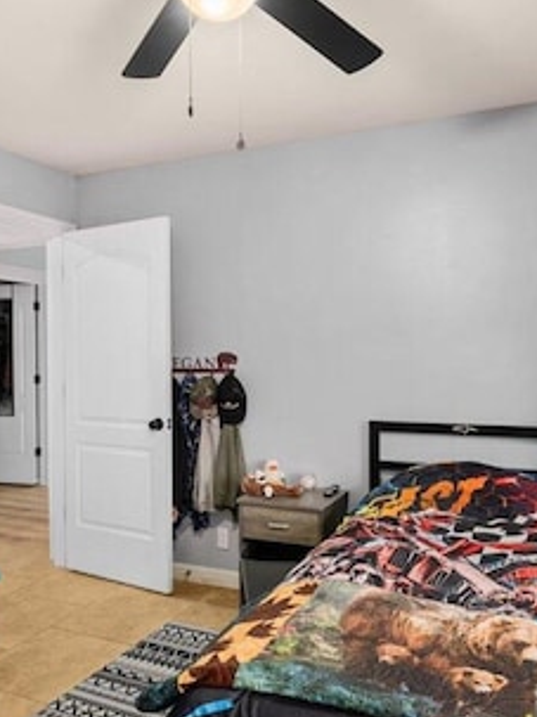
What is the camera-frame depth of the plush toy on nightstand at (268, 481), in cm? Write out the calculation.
Edges: (241, 489), (304, 489)
Physical span across the view ≈ 32.8 cm
Apparent span = 304 − 241 = 63 px
Focal length ≈ 650 px
Depth = focal length × physical span / apparent span = 650 × 32.8 / 63 = 338.4 cm
